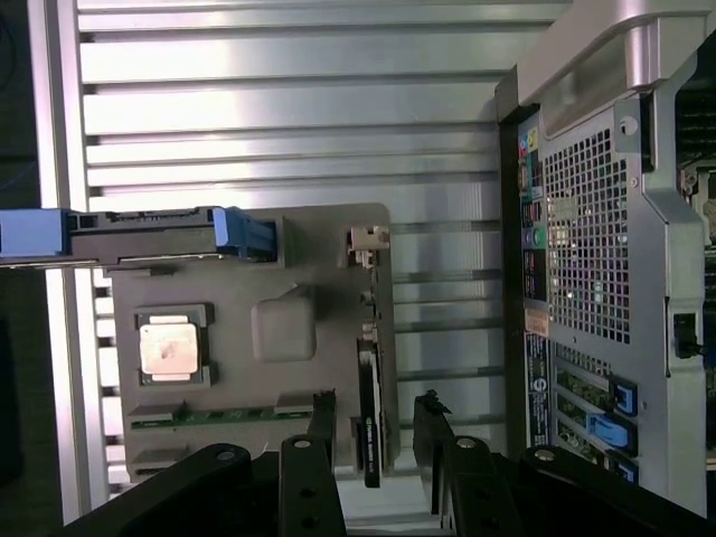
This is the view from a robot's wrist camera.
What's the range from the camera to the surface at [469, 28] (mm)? 349
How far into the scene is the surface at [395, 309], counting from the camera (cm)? 35.6
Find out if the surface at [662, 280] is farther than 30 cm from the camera no
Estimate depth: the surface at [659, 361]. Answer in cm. 19.5
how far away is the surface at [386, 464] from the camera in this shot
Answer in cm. 29.9
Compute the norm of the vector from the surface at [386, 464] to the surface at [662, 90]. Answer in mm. 266
